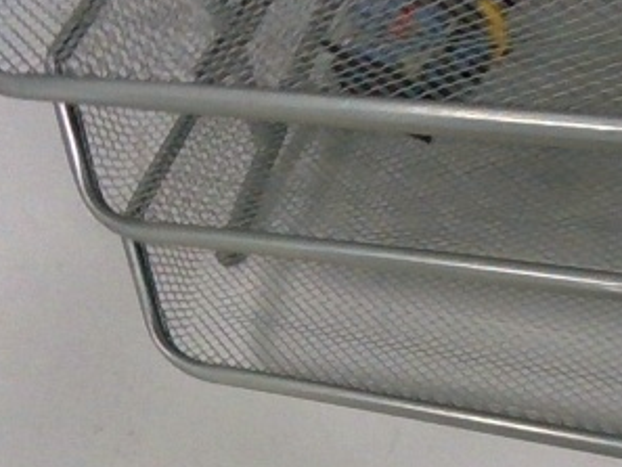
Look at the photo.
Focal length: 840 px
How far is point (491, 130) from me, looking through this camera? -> 17.7 cm
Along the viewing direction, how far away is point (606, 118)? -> 16.5 cm
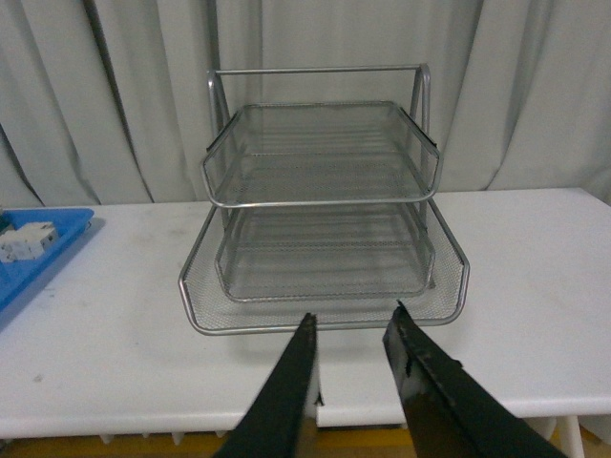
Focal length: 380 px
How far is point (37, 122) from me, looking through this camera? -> 64.3 cm
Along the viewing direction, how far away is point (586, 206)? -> 71.4 cm
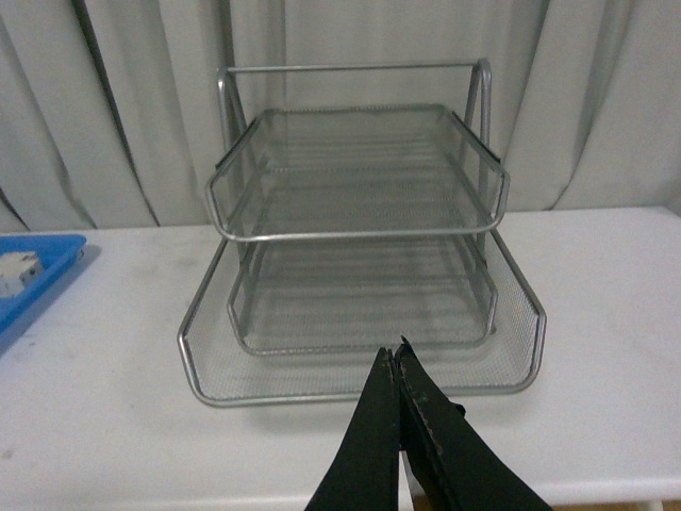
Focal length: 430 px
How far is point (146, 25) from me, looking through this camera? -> 54.6 cm
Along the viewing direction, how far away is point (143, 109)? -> 59.7 cm
